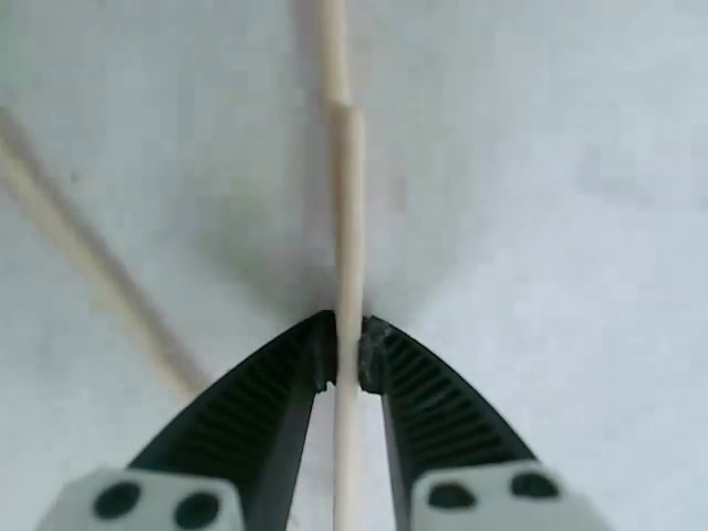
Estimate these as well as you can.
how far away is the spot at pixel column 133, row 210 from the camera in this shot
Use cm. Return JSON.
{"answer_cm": 13}
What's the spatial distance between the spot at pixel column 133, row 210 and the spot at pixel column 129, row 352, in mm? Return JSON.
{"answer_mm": 42}
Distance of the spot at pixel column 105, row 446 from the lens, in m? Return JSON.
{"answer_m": 0.15}
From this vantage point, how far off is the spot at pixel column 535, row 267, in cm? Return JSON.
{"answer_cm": 14}
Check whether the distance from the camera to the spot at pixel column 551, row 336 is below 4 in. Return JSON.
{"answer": false}
